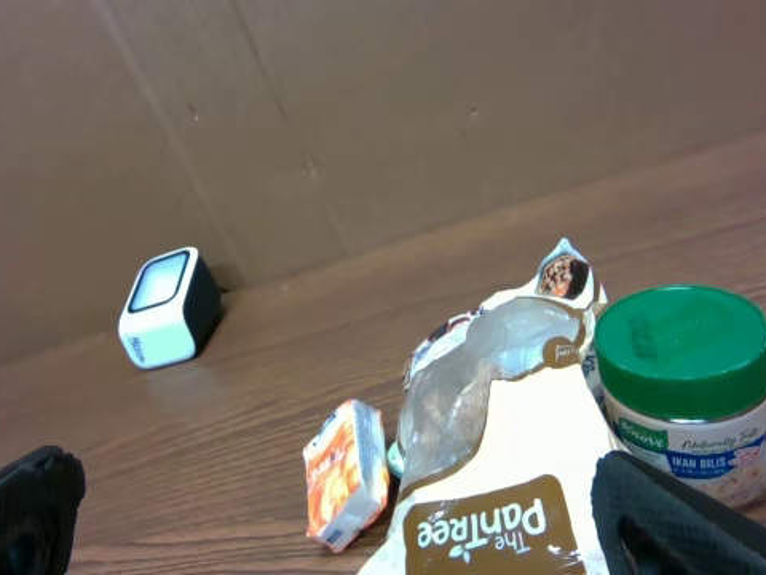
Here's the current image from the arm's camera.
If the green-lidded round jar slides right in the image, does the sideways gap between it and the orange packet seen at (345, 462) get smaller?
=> No.
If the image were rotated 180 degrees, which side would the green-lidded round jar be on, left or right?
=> Left.
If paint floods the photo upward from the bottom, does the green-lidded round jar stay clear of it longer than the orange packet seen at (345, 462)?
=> Yes.
